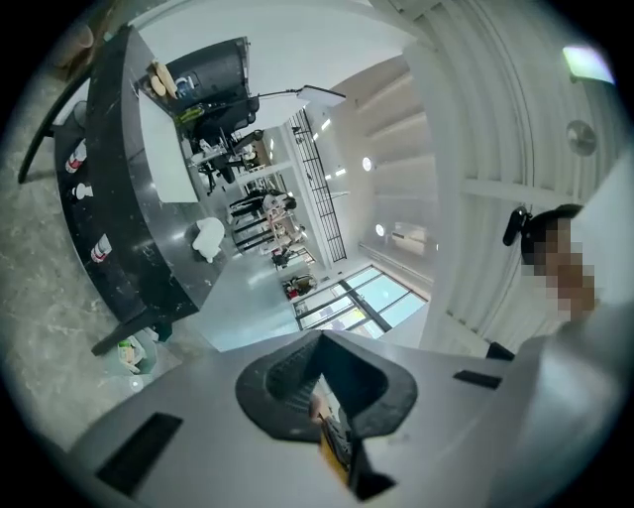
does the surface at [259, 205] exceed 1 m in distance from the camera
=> Yep.
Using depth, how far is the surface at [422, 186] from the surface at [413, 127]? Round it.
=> 1.9 m.
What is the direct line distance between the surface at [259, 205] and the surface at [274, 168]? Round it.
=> 3.5 m.
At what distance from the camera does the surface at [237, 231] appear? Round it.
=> 2.7 m.
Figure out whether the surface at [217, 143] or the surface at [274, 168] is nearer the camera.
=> The surface at [217, 143].
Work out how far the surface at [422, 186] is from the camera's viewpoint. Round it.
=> 4.0 m.
